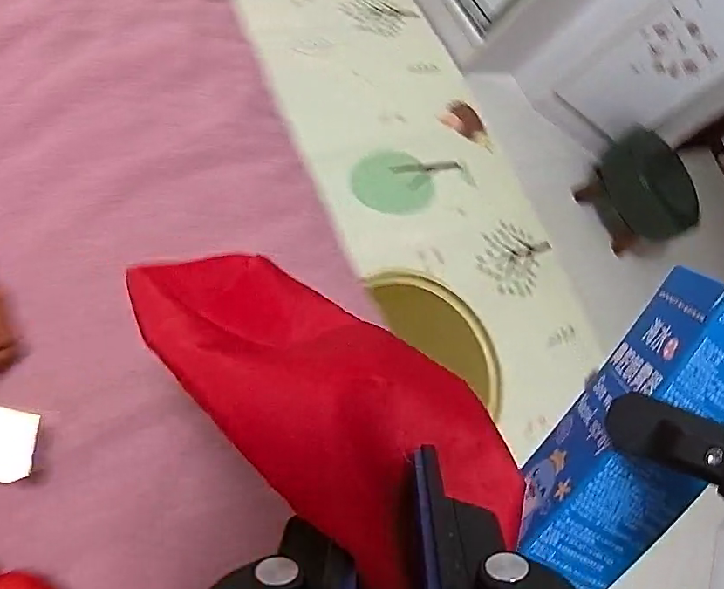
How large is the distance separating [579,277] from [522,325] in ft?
0.93

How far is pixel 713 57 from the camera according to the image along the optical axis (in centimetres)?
109.0

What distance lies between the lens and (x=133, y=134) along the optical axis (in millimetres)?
360

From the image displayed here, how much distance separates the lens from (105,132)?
1.150 ft

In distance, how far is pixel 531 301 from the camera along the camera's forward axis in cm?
119.4

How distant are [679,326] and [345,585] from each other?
131mm

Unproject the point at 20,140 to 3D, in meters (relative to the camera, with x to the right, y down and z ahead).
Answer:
(-0.245, -0.115, 0.319)

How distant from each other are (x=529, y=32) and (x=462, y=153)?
0.42 metres

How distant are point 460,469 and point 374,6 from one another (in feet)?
4.83

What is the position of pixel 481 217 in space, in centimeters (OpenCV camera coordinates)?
(27.3, -17.9, 121.4)

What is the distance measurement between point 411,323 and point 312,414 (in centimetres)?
72.8

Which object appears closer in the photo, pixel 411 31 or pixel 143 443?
pixel 143 443

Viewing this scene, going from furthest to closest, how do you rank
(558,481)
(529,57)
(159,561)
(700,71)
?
(529,57) → (700,71) → (159,561) → (558,481)

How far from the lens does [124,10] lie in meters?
0.39

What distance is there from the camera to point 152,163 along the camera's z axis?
360 mm

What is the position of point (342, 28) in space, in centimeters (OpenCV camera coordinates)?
(-5.6, -67.5, 124.6)

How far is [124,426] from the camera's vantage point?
0.955ft

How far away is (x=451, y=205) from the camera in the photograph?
46.67 inches

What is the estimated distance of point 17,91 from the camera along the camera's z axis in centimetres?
32.7

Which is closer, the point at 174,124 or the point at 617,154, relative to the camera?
the point at 174,124

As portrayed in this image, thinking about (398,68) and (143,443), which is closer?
(143,443)

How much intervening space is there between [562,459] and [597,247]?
136.4 centimetres

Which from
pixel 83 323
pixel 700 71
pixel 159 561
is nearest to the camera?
pixel 159 561
